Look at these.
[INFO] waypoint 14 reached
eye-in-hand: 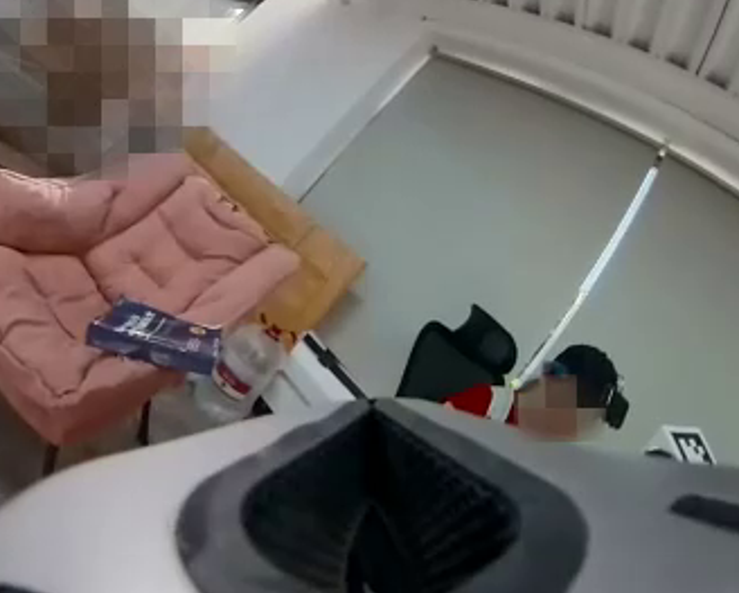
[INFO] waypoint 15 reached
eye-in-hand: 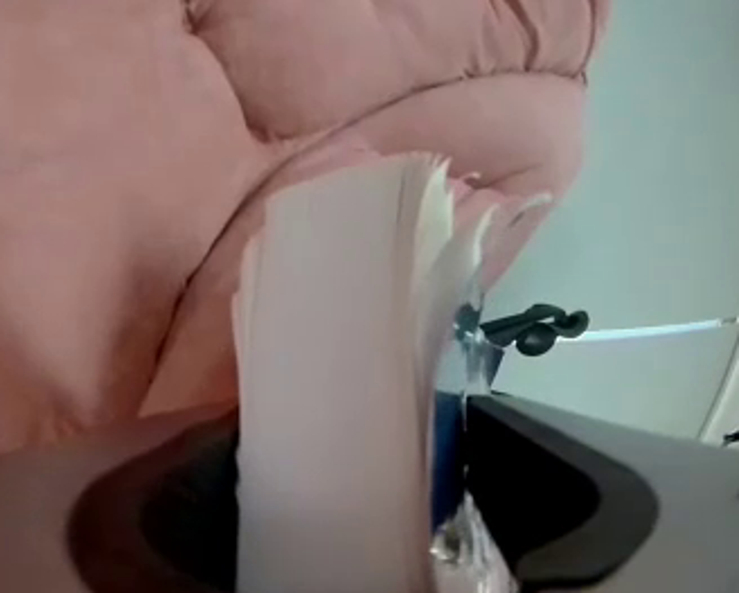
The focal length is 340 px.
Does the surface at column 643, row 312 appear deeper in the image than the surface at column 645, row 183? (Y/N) Y.
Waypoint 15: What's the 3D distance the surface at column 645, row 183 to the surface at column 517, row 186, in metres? Approximately 1.31m.
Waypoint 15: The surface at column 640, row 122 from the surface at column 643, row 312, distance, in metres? Approximately 0.82m.
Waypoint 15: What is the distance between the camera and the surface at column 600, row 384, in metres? Approximately 1.44m.
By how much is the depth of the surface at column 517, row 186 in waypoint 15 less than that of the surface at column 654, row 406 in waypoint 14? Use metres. 0.91m.
